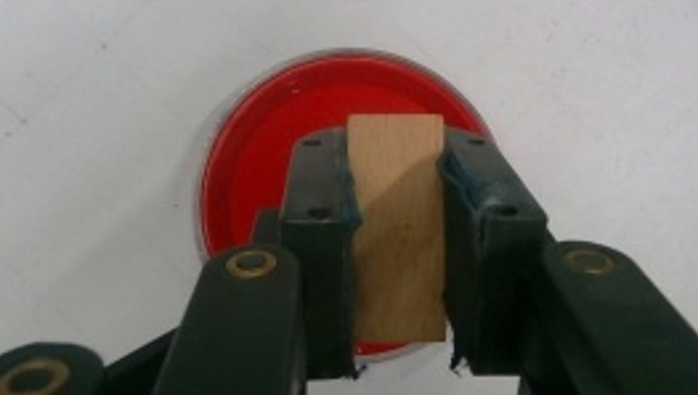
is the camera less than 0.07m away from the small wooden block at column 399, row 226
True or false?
False
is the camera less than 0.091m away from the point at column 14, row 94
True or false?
False
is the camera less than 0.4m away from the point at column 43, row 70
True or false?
True
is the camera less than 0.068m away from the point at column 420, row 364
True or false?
False
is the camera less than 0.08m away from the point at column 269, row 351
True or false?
True
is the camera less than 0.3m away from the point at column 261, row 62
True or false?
True
